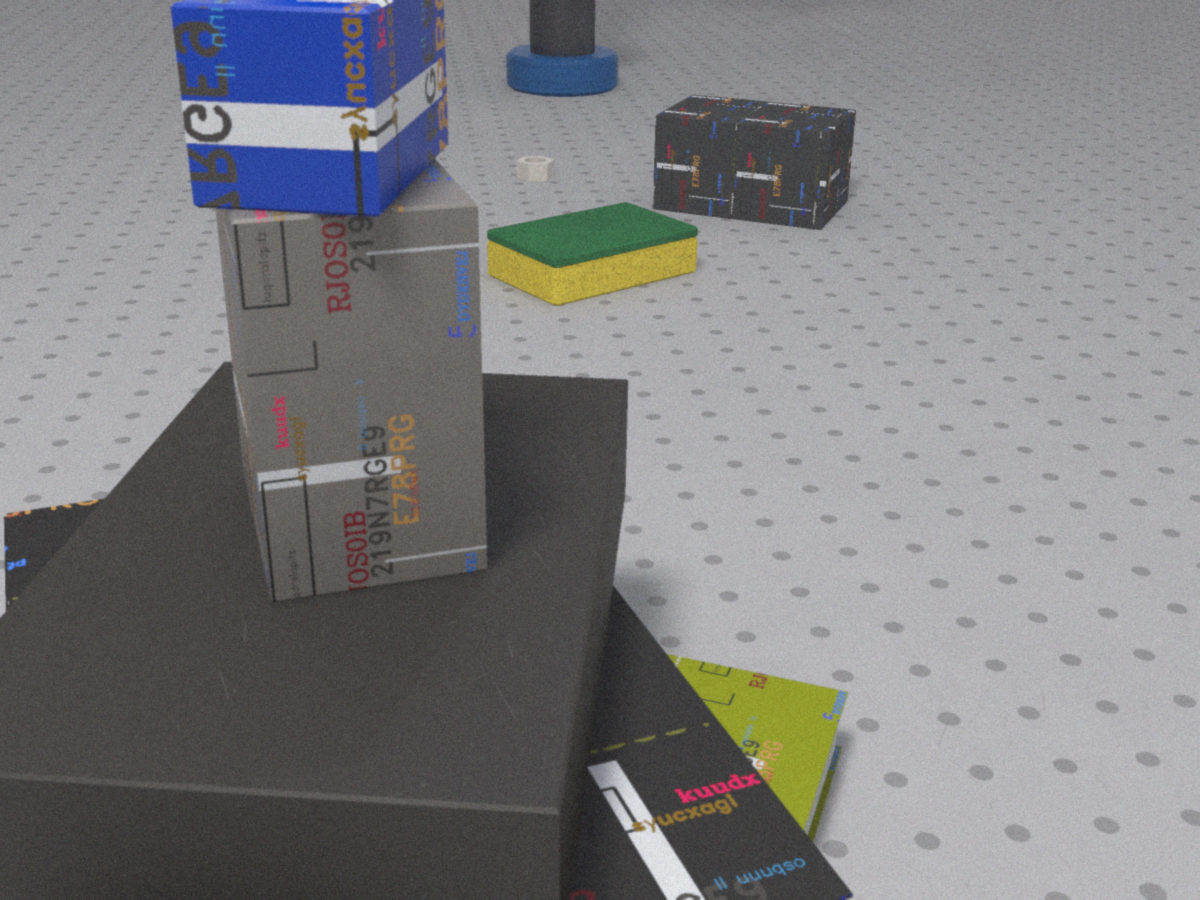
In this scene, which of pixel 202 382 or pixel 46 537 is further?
pixel 202 382

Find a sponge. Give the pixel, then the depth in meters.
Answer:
[591, 252], 0.797 meters

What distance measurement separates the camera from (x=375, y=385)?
30.3 centimetres

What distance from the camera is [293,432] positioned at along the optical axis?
30.2 cm

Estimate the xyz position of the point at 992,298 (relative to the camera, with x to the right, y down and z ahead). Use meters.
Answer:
(0.235, -0.091, 0.822)

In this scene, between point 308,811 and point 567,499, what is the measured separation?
0.424 feet

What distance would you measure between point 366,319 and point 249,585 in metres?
0.075

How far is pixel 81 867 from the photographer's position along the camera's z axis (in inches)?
10.65

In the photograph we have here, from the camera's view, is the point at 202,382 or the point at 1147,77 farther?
the point at 1147,77

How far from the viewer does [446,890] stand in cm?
26.5

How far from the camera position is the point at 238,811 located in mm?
261

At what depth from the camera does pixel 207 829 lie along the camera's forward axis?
0.264 m

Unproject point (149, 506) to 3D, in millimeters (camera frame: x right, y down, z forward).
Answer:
(-118, 15, 360)

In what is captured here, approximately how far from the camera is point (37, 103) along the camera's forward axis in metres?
1.280

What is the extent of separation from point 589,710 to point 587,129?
0.954 meters

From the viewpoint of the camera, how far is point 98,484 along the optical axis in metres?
0.587

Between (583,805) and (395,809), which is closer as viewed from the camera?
(395,809)

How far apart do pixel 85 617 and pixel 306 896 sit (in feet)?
0.289
